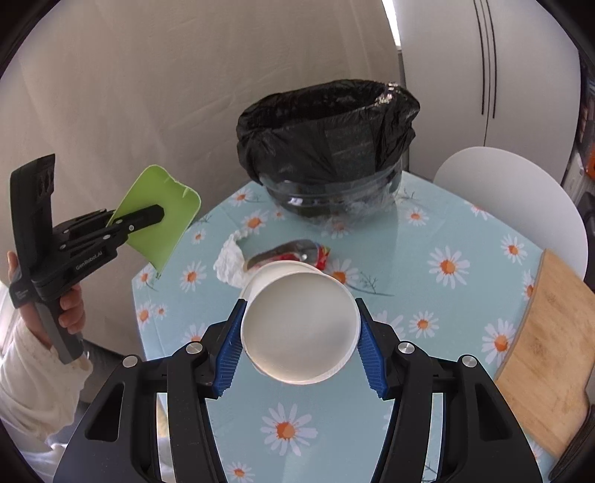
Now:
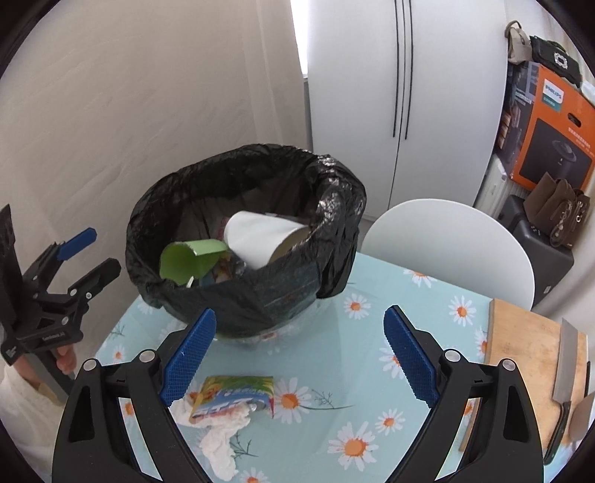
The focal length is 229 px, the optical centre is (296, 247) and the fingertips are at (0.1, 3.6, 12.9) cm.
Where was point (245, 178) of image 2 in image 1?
[336, 105]
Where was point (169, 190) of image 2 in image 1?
[273, 104]
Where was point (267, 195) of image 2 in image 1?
[353, 117]
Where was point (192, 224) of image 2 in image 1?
[291, 131]
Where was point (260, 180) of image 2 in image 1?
[348, 107]
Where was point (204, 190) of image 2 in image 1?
[302, 111]
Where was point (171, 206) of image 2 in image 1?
[274, 117]
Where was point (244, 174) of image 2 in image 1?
[335, 102]
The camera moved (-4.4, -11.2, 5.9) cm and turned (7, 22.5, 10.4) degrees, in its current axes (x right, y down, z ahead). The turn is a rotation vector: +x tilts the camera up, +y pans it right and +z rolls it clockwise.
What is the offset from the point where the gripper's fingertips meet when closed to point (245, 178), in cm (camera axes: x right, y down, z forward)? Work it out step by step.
In image 1: (336, 105)
Lens distortion: too large to triangulate
Depth by eye ~ 33.0 cm
Right of the camera ~ -7.7 cm
Down from the camera ~ -10.3 cm
Offset = (right, down, depth) - fingertips = (-7.7, -10.3, 33.0) - (0.1, 3.6, 12.9) = (-7.8, -13.9, 20.1) cm
Between the fingers? no
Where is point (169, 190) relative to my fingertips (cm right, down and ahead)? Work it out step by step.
In image 1: (273, 104)
Lens distortion: too large to triangulate
Depth by eye ~ 26.7 cm
Right of the camera ~ -17.1 cm
Down from the camera ~ -7.7 cm
Offset = (right, down, depth) - fingertips = (-17.1, -7.7, 26.7) - (0.1, 3.6, 12.9) = (-17.2, -11.3, 13.8) cm
Between the fingers? no
